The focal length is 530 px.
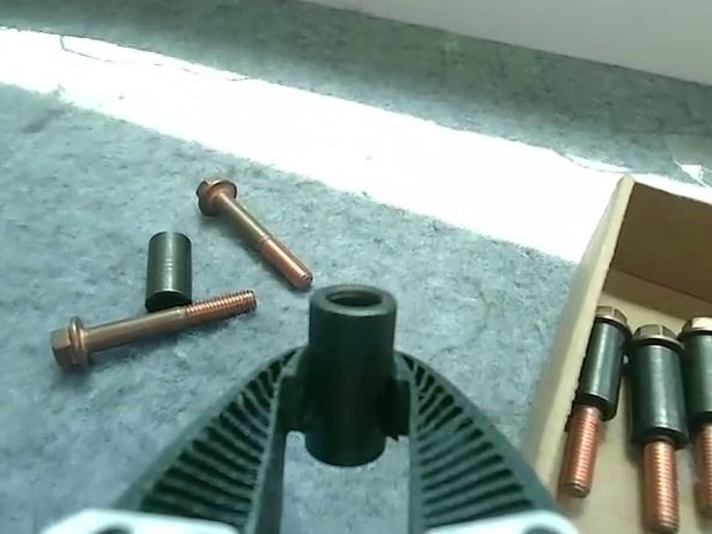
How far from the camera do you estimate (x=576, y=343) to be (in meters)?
0.160

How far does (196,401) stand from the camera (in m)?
0.203

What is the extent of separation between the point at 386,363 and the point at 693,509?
0.137m

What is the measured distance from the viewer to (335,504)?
0.587ft

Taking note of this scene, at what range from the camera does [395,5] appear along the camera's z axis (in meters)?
0.419

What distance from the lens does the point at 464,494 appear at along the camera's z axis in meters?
0.082

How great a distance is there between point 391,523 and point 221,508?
0.110m

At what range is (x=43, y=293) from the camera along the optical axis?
0.234 metres

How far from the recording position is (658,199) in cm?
21.7

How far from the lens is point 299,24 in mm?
414

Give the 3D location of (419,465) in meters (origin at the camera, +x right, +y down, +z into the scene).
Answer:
(0.011, 0.033, 0.089)

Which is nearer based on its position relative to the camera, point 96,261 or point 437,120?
point 96,261

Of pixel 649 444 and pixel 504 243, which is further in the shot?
pixel 504 243

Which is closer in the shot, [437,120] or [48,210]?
[48,210]

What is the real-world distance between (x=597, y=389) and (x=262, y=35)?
33.9 cm

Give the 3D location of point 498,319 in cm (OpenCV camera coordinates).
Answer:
(6.2, 2.3, 23.1)

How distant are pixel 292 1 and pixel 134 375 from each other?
0.349 m

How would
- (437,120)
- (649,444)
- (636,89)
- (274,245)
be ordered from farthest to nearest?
(636,89) > (437,120) > (274,245) > (649,444)

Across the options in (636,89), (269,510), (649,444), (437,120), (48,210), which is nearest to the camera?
(269,510)

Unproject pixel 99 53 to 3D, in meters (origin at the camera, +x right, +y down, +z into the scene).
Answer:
(-0.175, -0.145, 0.371)

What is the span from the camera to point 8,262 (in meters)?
0.245

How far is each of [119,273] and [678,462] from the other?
9.31 inches

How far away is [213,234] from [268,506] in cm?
19.2
